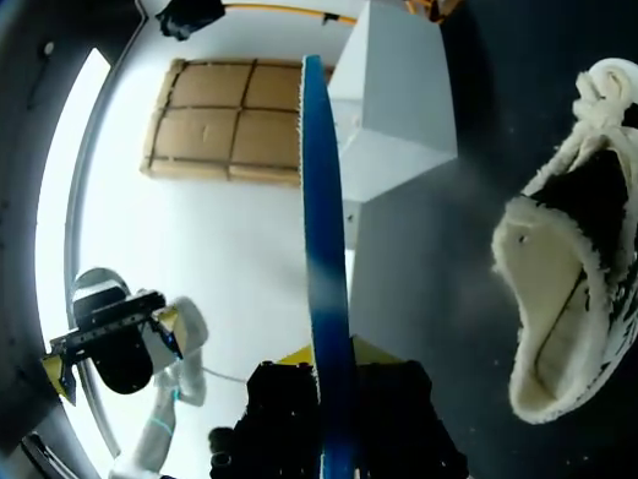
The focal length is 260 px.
* **further back: the spot at (x=485, y=107) or the spot at (x=350, y=129):** The spot at (x=350, y=129).
* **the spot at (x=216, y=255) camera distance:** 140 centimetres.
* **nearer of the spot at (x=550, y=309) and the spot at (x=283, y=289):** The spot at (x=550, y=309).
* **depth of the spot at (x=530, y=243):** 11 centimetres.
* **the spot at (x=135, y=314) distance from viewpoint:** 18 centimetres.
* **the spot at (x=216, y=255) to the spot at (x=350, y=129) dist:** 107 centimetres.
